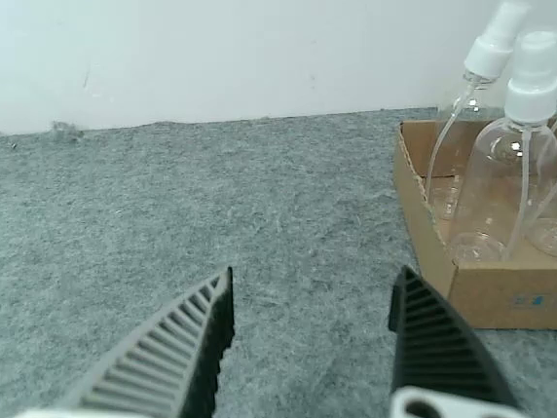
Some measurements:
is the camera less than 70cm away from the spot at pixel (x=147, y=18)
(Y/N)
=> Y
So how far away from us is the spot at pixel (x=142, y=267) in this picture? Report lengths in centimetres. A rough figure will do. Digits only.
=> 31
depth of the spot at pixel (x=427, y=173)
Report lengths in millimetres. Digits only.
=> 344
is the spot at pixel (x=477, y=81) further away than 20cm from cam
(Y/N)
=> Y
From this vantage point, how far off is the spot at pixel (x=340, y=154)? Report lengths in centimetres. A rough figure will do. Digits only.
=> 41
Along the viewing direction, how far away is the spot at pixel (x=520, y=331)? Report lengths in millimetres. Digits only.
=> 251
